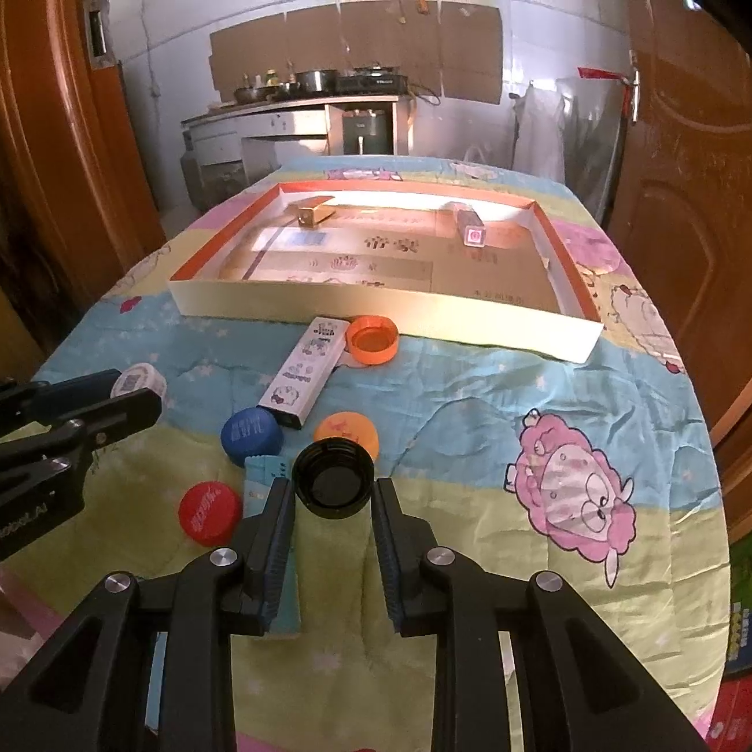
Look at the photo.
Nudge the blue cap at (x=253, y=432) a little leftward in the picture: are the orange cap at (x=372, y=338) and the blue cap at (x=253, y=432) then closer together or further apart? Return JSON.
Answer:
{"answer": "further apart"}
Poking the blue cap at (x=253, y=432) so it drifts toward the orange cap at (x=372, y=338): right or left side, as the camera sees it? Return JSON.
Answer:
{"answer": "left"}
